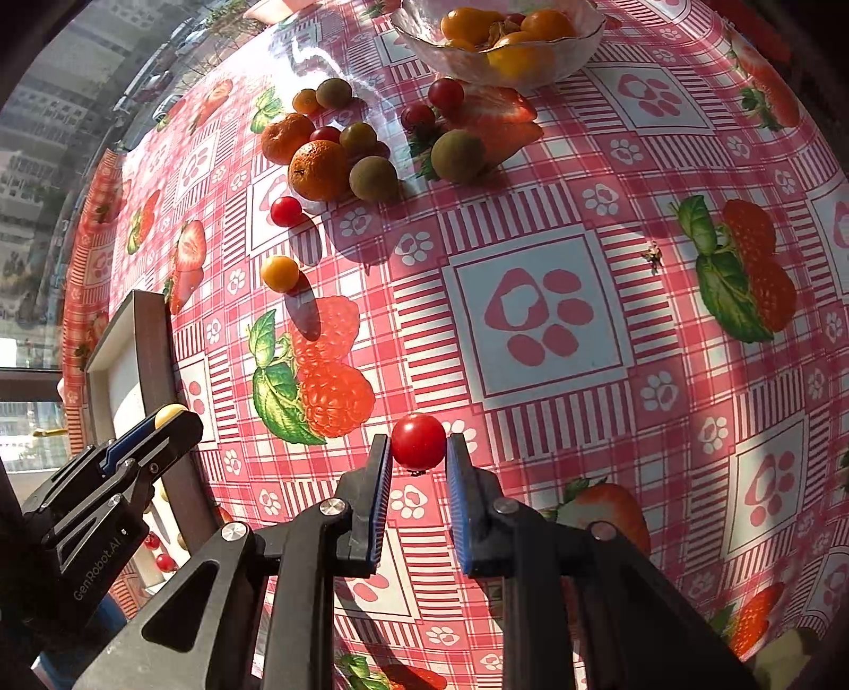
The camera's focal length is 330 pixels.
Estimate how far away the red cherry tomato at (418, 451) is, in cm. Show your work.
Physical size ≈ 2.3 cm
Edges: (418, 413), (418, 474)
Size in the image = 474 − 413 = 61 px
Depth = focal length × physical size / size in the image = 330 × 2.3 / 61 = 12.4 cm
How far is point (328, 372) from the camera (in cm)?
16.9
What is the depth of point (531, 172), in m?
0.137
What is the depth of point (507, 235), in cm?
14.1
